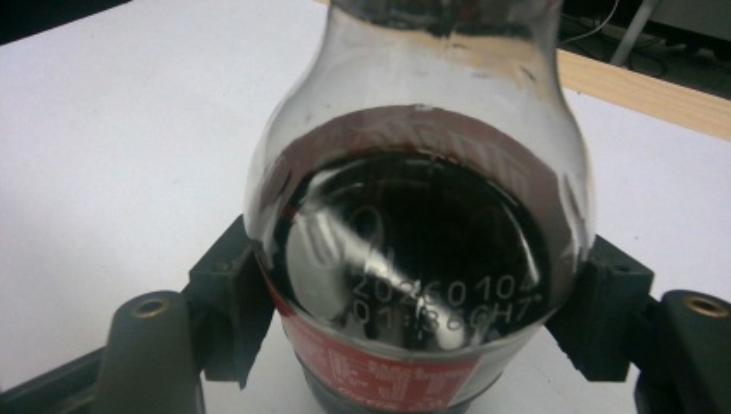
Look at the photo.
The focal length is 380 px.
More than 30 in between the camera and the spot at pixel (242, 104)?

No.

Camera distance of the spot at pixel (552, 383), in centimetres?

Close to 14.2 cm.

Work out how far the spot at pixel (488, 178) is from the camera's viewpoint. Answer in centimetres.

Around 6.2 cm.

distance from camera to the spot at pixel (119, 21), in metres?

I'd say 0.350 m.

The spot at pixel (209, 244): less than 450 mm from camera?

Yes.

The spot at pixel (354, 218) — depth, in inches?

I'd estimate 2.5 in.

